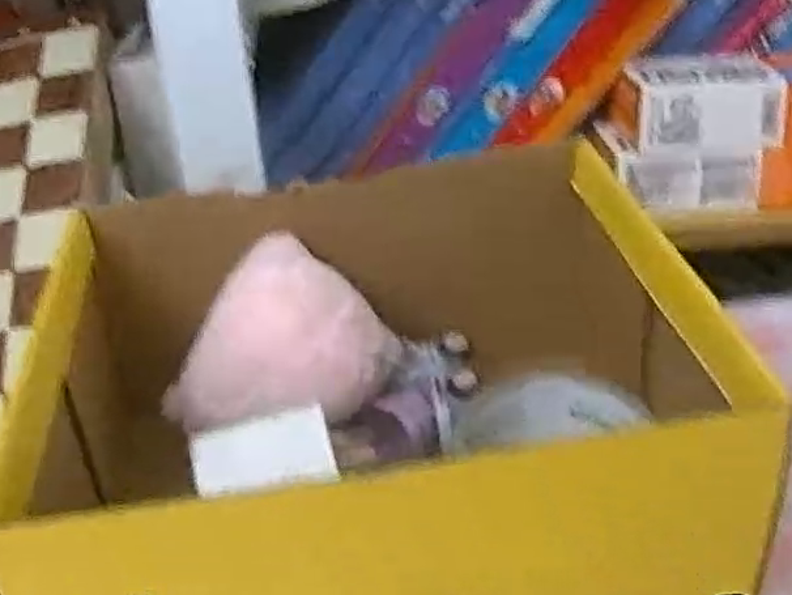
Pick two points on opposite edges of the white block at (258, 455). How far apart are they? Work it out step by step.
Actual span ≈ 5.2 cm
Endpoints: (190, 471), (331, 440)
Span in the image = √((331 - 190)² + (471 - 440)²) = 144 px
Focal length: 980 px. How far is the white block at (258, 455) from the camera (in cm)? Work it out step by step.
Distance from the camera = focal length · actual span / span in the image = 980 · 5.2 / 144 = 35.4 cm
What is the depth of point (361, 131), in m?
0.549
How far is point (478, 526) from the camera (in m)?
0.271
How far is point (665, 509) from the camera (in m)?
0.282
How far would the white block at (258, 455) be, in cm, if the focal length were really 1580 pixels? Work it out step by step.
Distance from the camera = focal length · actual span / span in the image = 1580 · 5.2 / 144 = 57.1 cm
